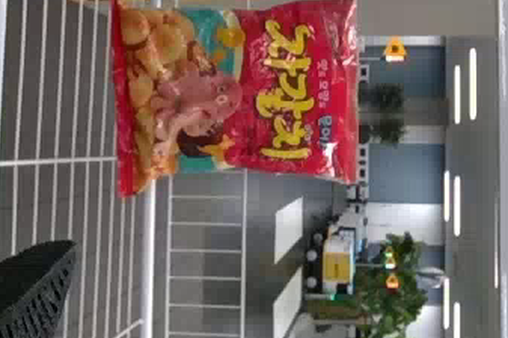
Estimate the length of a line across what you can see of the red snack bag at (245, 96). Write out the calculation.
True size ≈ 21.7 cm
Edges: (116, 96), (356, 96)
Size in pixels = 356 - 116 = 240 px
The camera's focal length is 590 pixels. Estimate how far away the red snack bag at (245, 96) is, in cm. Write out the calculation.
Distance = focal length * true size / size in pixels = 590 * 21.7 / 240 = 53.3 cm
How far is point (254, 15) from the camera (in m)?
0.53
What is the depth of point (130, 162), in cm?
52.6
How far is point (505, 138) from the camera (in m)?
0.55
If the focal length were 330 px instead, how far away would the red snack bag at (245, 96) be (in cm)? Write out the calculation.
Distance = focal length * true size / size in pixels = 330 * 21.7 / 240 = 29.8 cm
